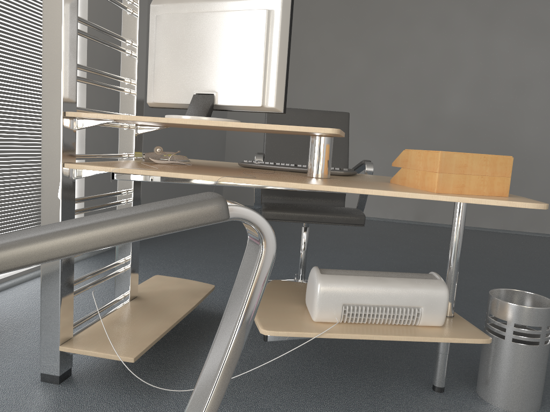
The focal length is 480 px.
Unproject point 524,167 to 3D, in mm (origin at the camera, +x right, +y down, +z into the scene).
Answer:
(2851, -439, 5443)

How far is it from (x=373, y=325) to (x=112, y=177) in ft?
3.09

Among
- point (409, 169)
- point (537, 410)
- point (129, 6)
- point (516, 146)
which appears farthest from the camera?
point (516, 146)

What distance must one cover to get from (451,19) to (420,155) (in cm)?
473

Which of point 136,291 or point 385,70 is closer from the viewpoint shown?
point 136,291

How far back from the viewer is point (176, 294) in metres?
2.13

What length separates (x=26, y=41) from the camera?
2.56 m

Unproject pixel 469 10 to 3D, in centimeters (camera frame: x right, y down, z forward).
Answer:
(219, -220, 537)

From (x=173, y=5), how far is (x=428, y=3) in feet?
15.4

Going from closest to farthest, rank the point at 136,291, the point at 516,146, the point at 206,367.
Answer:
the point at 206,367, the point at 136,291, the point at 516,146

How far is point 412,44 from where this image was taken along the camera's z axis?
5518 mm

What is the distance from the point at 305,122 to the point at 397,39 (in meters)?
3.42

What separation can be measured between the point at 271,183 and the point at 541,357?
1.08 m

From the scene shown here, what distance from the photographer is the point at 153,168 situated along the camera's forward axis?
1.52 metres

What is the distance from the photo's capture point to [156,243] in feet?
12.2

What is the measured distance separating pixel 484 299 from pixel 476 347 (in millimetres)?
830

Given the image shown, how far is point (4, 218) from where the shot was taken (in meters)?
2.52

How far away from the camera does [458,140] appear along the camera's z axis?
554 cm

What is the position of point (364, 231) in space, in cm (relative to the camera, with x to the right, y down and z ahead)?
(93, 27, 495)

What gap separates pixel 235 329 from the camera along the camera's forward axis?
1.42 feet

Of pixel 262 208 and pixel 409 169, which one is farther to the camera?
pixel 262 208

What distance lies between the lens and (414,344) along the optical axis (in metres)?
2.10

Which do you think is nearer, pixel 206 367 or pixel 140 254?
pixel 206 367
